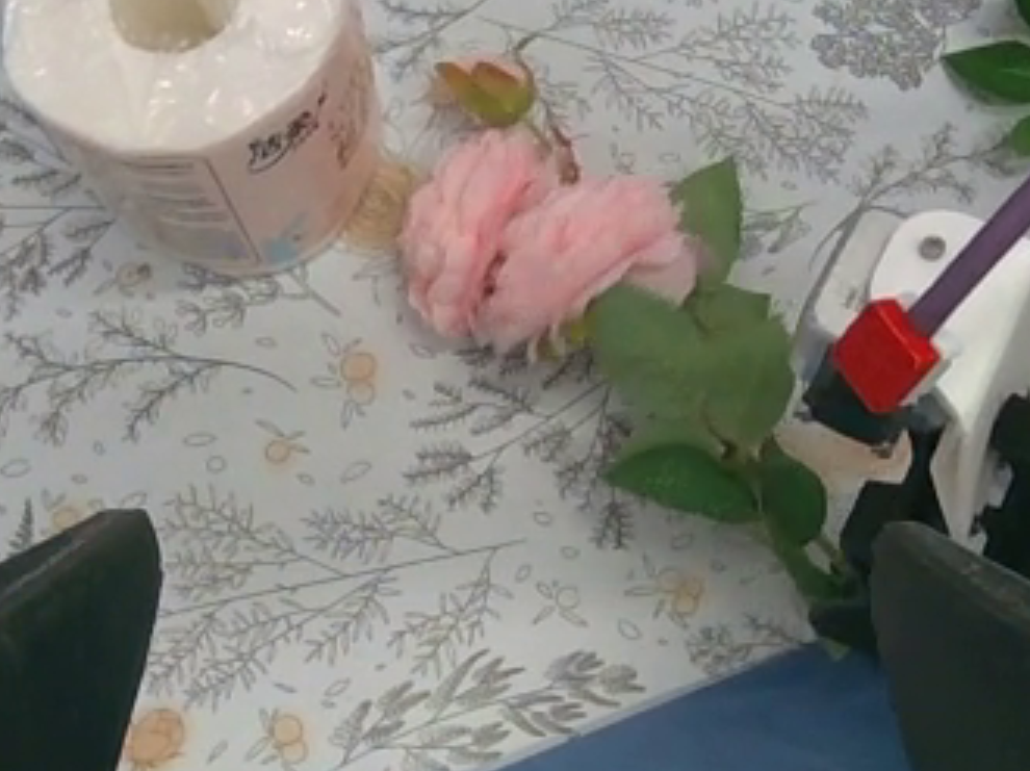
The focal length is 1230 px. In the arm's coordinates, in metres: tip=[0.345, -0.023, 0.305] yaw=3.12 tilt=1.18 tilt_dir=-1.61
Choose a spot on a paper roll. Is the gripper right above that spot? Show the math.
Paper roll: pixel (188, 51)
Spot straight below the gripper: (487, 698)
Error right in the image ≈ -0.094 m
Error up in the image ≈ 0.182 m
Image right, in the arm's axes = (cos(yaw), sin(yaw)) = (cos(3.12), sin(3.12)) = (-1.000, 0.022)
Image up, in the arm's axes = (-sin(yaw), cos(yaw)) = (-0.022, -1.000)
Move = error right × image right + error up × image up = -0.094 × (-1.000, 0.022) + 0.182 × (-0.022, -1.000) = (0.090, -0.184) m
Goal = tip + move = (0.345, -0.023) + (0.090, -0.184) = (0.435, -0.207) m
Distance to move = √(0.090² + (-0.184)²) = 0.205 m
Lined up (within 0.02 m)? 0.205 ≥ 0.02, so no
